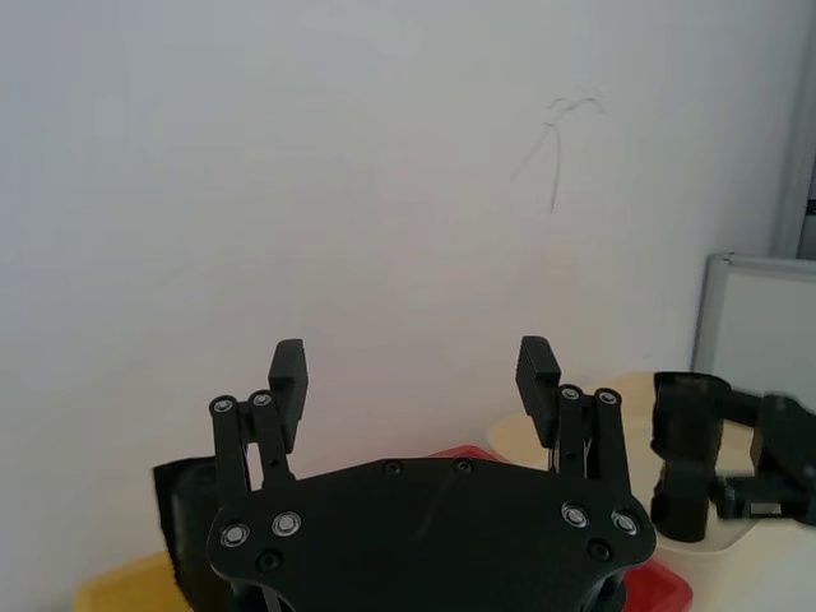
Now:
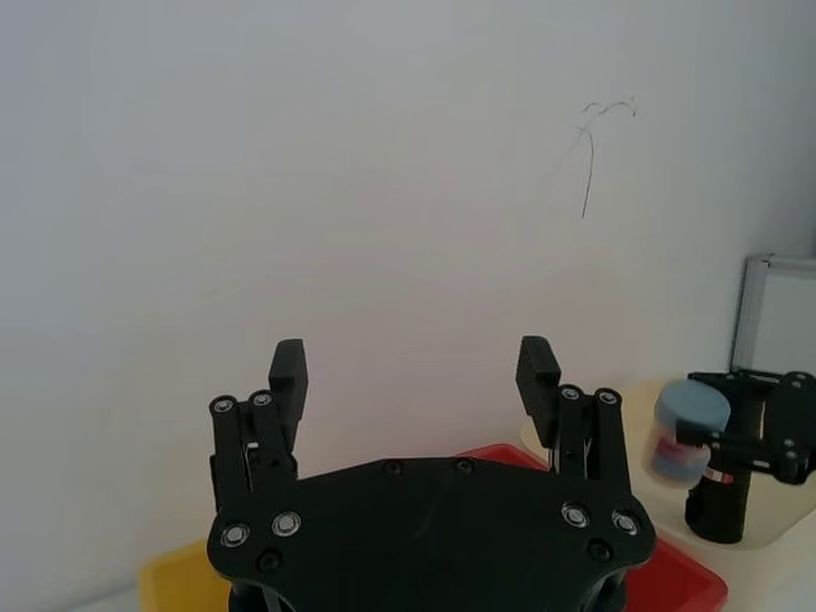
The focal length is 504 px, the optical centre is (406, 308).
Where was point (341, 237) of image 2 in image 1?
[301, 231]
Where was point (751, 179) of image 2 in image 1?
[713, 177]
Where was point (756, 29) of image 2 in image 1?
[718, 30]
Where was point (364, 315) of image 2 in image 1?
[326, 312]
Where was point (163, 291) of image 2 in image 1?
[107, 287]
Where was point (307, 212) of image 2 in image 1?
[265, 203]
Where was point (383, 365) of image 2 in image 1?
[346, 364]
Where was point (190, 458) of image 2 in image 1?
[139, 466]
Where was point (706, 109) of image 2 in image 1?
[671, 106]
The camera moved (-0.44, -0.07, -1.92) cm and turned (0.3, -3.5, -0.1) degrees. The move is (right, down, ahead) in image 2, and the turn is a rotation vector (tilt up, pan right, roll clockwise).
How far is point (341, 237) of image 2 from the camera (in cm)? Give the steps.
Same point in image 1: (301, 231)
Lens distortion: small
Corrected for the turn = (301, 231) rotated by (-0.3, 3.5, 0.1) degrees = (333, 234)
Parallax in x = 333 - 341 = -8 px, too small to triangulate
Estimated depth: about 49.3 cm
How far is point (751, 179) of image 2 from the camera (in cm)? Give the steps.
Same point in image 1: (713, 177)
Lens distortion: small
Corrected for the turn = (713, 177) rotated by (-0.3, 3.5, 0.1) degrees = (757, 175)
Parallax in x = 757 - 751 = 6 px, too small to triangulate
Estimated depth: about 86.9 cm
